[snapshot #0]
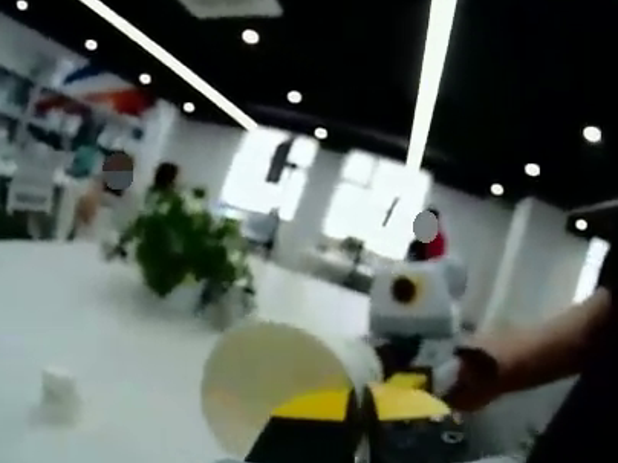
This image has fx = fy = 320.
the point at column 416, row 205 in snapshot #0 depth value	5.2 metres.
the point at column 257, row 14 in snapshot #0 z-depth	2.1 metres.
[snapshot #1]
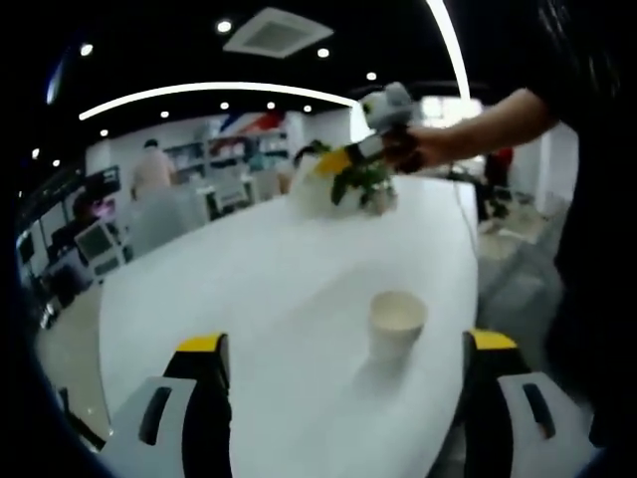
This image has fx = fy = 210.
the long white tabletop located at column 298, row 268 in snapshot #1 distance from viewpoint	0.5 metres.
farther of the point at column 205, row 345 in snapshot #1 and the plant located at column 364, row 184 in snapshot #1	The plant located at column 364, row 184 in snapshot #1.
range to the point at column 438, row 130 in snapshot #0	4.1 metres.
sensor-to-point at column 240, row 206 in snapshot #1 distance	2.8 metres.
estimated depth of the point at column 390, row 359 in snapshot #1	0.3 metres.
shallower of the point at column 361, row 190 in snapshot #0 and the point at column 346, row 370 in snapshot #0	The point at column 346, row 370 in snapshot #0.
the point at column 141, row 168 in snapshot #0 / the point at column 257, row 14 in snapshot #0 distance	4.4 metres.
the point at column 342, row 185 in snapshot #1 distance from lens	0.8 metres.
